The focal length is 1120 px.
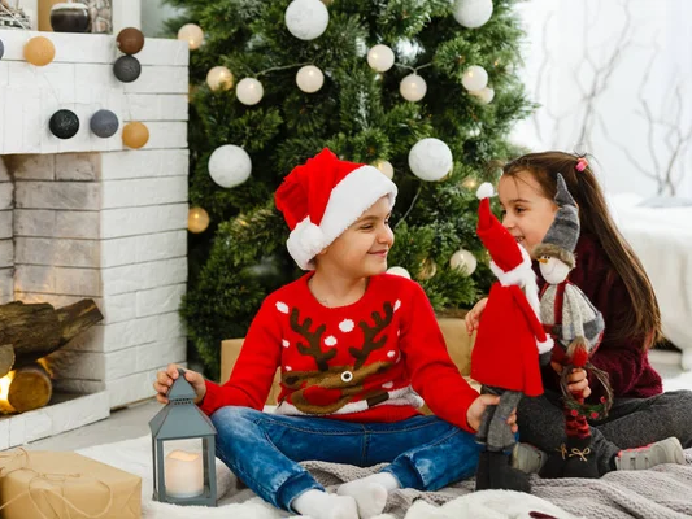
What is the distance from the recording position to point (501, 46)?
2.96 m

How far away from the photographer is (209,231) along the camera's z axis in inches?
124

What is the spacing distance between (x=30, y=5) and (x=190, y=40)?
17.3 inches

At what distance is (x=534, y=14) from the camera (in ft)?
15.7

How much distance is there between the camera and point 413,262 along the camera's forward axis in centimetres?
271

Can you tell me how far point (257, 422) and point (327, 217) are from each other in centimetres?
39

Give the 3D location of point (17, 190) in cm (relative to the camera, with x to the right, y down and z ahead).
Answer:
(-83, -18, 284)

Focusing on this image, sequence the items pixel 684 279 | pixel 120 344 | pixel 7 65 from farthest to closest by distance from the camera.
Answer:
pixel 684 279, pixel 120 344, pixel 7 65

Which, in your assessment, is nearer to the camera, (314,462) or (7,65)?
(314,462)

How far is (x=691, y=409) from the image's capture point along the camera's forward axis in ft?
7.13

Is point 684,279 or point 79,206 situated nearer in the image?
point 79,206

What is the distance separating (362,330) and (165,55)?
3.77 feet

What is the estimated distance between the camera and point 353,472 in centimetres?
199

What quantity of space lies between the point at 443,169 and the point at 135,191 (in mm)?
778

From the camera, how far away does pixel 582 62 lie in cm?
484

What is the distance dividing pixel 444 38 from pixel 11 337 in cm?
132

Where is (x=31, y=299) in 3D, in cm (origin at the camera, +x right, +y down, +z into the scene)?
(-80, 10, 285)

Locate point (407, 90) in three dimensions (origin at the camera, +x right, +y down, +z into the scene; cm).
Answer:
(15, -43, 282)

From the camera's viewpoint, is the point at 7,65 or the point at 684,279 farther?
the point at 684,279

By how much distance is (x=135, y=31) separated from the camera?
2.69 metres

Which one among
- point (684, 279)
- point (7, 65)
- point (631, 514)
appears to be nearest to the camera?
point (631, 514)

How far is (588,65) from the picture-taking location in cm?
484

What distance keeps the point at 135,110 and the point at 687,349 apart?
176 centimetres
